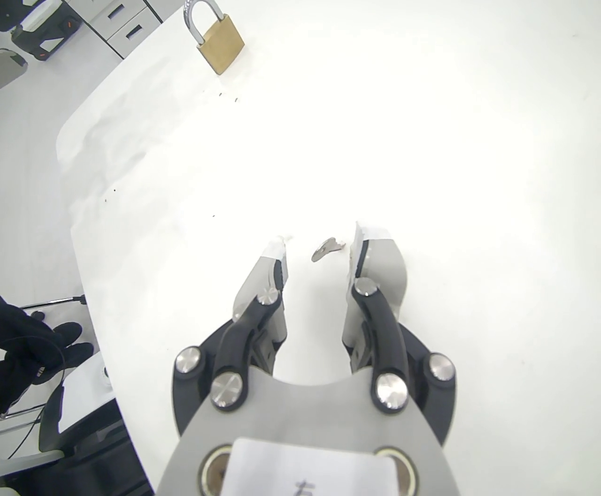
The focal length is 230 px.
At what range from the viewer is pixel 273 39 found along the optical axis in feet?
0.721

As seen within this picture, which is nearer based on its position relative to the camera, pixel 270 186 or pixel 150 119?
pixel 270 186

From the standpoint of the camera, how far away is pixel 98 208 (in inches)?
9.79

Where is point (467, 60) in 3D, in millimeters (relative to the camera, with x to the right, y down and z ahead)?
(124, -136, 162)

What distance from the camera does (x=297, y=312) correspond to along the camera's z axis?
0.157 meters

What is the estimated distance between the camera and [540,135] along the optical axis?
139 mm

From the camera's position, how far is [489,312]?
0.417 ft

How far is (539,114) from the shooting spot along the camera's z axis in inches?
5.56

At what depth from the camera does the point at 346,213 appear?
0.162 meters

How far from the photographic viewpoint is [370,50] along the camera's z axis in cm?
18.6

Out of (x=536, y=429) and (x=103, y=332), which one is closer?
(x=536, y=429)

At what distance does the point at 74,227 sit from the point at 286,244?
0.294 metres

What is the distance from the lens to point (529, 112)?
14.3cm

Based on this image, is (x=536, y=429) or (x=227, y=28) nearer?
(x=536, y=429)

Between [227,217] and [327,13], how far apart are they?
223mm

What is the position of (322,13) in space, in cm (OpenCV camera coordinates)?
(1.6, -22.3, 21.0)

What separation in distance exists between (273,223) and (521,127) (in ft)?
0.605

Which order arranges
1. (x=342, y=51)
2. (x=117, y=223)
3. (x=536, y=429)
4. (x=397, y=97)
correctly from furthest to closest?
(x=117, y=223) > (x=342, y=51) > (x=397, y=97) > (x=536, y=429)

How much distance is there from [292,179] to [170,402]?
209 millimetres

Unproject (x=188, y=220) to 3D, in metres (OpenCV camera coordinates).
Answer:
(-0.106, -0.015, 0.200)

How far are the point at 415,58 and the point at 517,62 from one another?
74mm

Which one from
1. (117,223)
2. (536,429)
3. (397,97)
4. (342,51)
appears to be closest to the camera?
(536,429)

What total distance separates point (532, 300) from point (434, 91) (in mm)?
157
